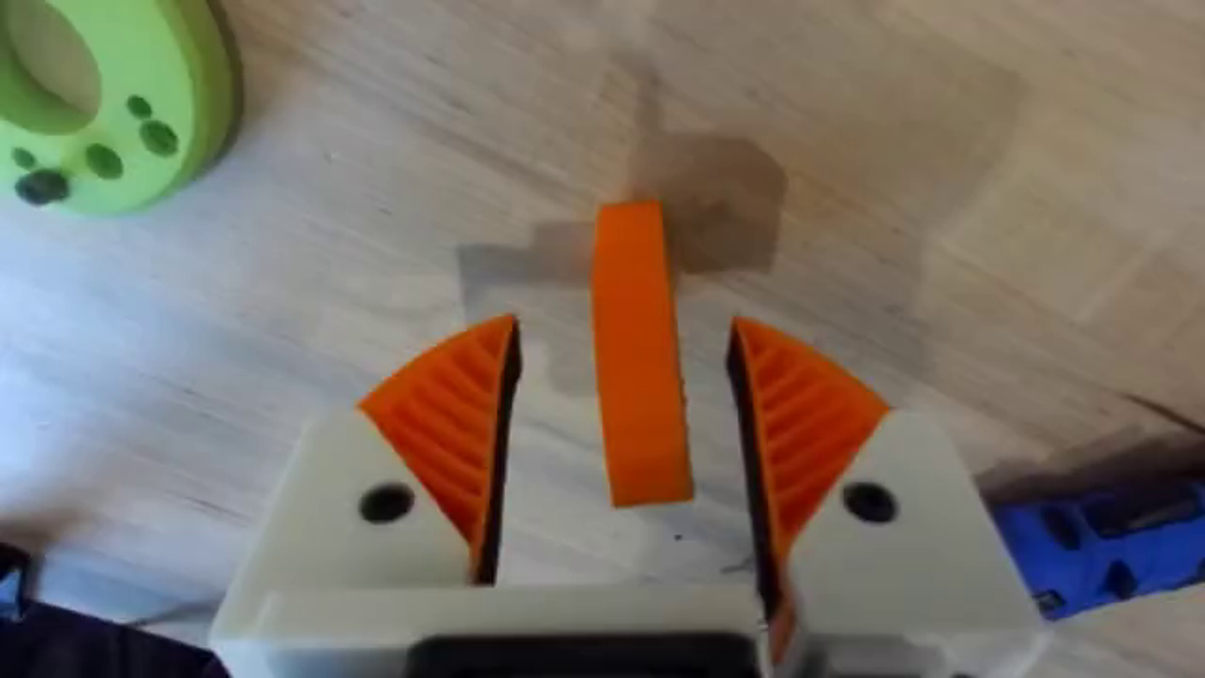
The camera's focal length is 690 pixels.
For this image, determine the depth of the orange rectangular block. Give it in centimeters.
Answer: approximately 16.2 cm
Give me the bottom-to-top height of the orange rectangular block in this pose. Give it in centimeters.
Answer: approximately 9.0 cm
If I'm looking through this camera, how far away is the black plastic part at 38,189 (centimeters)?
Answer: approximately 18.5 cm
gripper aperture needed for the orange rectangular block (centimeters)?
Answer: approximately 1.9 cm
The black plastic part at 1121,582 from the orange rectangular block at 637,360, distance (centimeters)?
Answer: approximately 21.4 cm
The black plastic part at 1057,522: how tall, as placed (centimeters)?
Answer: approximately 3.0 cm
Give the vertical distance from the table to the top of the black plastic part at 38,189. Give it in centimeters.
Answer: approximately 3.0 cm
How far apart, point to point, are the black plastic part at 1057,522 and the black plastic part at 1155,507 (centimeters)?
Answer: approximately 3.1 cm
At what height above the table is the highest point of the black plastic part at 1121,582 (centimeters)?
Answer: approximately 4.1 cm
